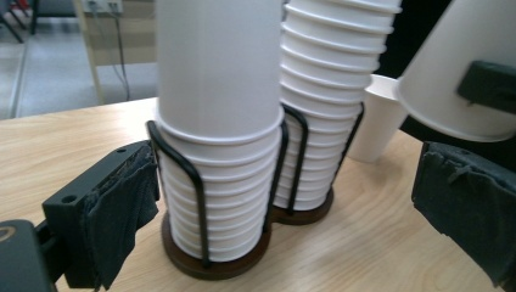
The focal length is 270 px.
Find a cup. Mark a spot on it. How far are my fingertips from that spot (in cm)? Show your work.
Where the fingertips would meet: at (280, 163), depth ≈ 11.4 cm
Cup: at (383, 112), depth ≈ 33.6 cm
Ahead = object depth - fingertip depth = 33.6 - 11.4 = 22.2 cm
Right of the fingertips ≈ 15.1 cm
Down from the fingertips ≈ -5.0 cm
Straight-line distance = √(ahead² + right² + down²) = √(22.2² + 15.1² + (-5.0)²) = 27.3 cm
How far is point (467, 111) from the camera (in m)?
0.18
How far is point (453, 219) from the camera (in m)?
0.08
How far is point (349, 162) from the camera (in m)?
0.39
